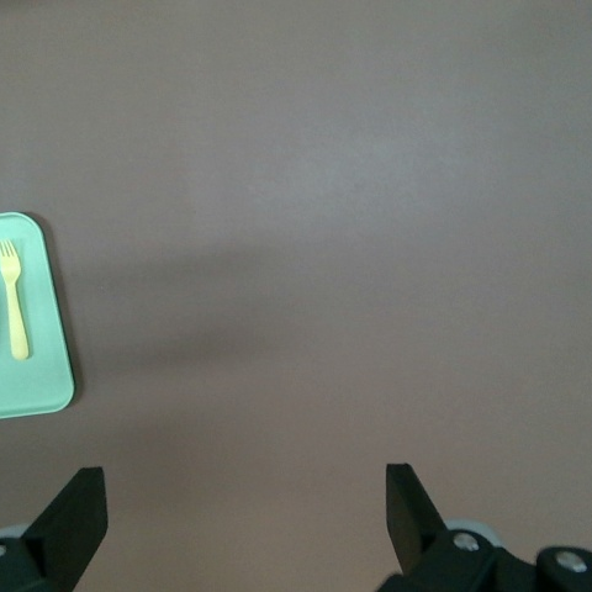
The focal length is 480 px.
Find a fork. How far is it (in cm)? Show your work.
Position in the image: (8, 255)
Opposite edges: (6, 239), (23, 359)
Apparent span = sqrt((23 - 6)^2 + (359 - 239)^2) = 121 px
Physical span: about 15.7 cm
Depth = focal length * physical span / apparent span = 480 * 15.7 / 121 = 62.3 cm
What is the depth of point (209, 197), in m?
0.600
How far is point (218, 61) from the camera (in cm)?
57.2
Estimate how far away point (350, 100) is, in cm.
58.1
